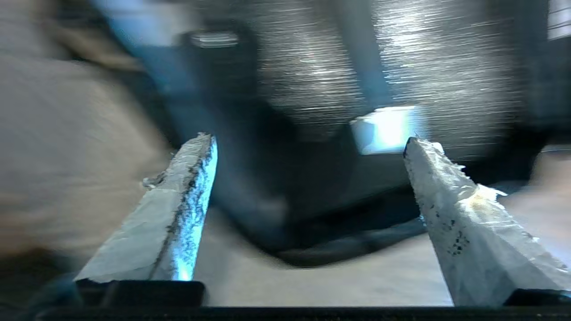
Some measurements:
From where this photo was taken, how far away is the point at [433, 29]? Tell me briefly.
The z-distance from the camera to the point at [433, 29] is 27.4 cm.

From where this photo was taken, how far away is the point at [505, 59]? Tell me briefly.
The z-distance from the camera to the point at [505, 59] is 28.3 cm.

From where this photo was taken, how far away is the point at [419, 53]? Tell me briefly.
The z-distance from the camera to the point at [419, 53] is 28.2 cm.

